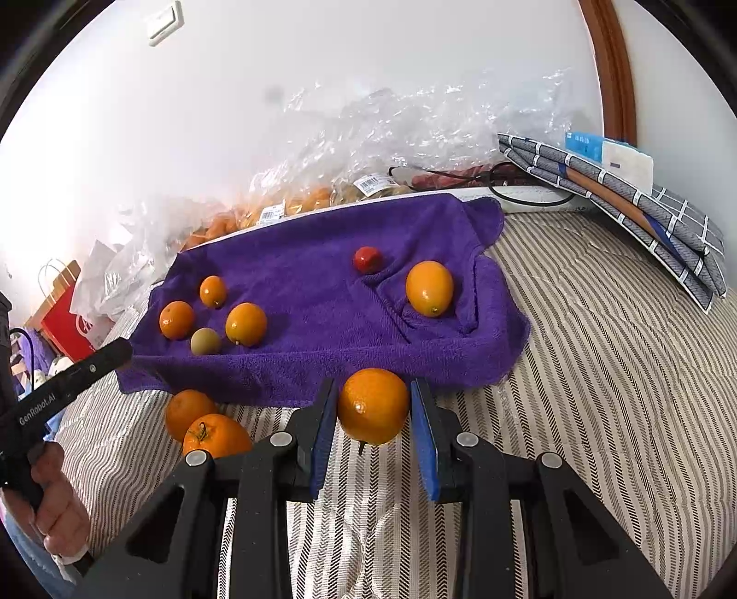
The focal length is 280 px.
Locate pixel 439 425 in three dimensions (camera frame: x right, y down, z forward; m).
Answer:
(0.021, 0.037, 0.086)

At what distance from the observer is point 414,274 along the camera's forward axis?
0.183 meters

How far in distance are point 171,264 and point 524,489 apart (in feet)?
1.498

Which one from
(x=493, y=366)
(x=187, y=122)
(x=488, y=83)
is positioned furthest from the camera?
(x=187, y=122)

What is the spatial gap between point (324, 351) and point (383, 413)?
5.1cm

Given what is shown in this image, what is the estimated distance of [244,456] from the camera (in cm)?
6.8

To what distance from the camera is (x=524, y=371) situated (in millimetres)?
147

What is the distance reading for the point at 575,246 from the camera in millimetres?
225

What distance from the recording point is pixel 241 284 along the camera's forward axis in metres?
0.292

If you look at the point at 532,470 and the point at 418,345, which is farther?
the point at 418,345

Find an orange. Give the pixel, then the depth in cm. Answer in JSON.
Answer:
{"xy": [373, 406], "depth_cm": 10.6}

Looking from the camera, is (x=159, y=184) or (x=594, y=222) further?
(x=159, y=184)

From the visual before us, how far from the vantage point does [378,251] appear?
9.20 inches

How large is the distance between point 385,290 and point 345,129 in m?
0.316

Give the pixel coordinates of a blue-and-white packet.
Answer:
[607, 156]

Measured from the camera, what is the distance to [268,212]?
39.4cm

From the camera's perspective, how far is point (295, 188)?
39.6cm

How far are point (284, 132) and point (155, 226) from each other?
10.16 inches

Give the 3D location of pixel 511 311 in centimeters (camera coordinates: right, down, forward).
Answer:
(7.9, -0.2, 15.0)
